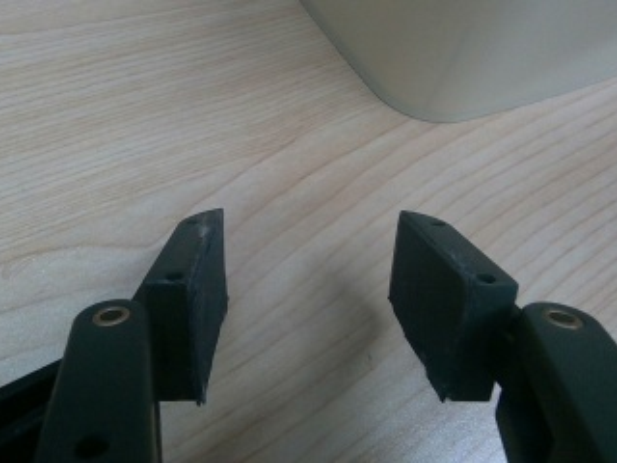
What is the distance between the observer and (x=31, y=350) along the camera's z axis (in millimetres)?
96

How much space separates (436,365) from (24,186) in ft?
0.39

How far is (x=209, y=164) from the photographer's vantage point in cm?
13.0

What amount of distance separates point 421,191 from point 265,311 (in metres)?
0.07

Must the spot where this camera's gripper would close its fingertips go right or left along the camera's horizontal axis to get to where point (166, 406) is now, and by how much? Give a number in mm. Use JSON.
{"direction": "left", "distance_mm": 33}

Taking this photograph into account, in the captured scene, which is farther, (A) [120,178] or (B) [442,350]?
(A) [120,178]

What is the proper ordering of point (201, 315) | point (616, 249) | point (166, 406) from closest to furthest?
point (201, 315), point (166, 406), point (616, 249)

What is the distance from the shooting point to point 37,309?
0.329 feet

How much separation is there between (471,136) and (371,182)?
0.150 feet

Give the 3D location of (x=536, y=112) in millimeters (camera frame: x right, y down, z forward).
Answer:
(87, -45, 167)

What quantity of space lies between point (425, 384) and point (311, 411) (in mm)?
30

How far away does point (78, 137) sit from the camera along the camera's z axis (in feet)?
0.42

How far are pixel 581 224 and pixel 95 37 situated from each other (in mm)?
182

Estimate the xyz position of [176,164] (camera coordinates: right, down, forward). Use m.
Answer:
(-0.042, -0.021, 0.128)

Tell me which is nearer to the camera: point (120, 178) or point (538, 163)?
point (120, 178)

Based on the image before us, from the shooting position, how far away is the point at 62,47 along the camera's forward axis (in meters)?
0.14

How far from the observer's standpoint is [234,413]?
97 millimetres

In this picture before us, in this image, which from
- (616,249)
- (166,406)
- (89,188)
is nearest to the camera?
(166,406)

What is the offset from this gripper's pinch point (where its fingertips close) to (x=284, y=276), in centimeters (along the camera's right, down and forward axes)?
(-0.6, 0.5, 0.2)

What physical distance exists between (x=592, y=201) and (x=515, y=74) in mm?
50

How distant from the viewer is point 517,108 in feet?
0.55

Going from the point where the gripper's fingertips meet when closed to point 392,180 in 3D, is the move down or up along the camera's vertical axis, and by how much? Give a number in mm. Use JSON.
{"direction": "up", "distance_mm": 24}

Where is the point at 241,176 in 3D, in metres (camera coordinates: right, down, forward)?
(-0.021, -0.017, 0.130)

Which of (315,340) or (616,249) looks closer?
(315,340)

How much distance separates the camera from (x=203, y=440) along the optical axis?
0.09 meters

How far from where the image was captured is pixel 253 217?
124 mm

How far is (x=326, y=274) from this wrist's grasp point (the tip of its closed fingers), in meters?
0.009
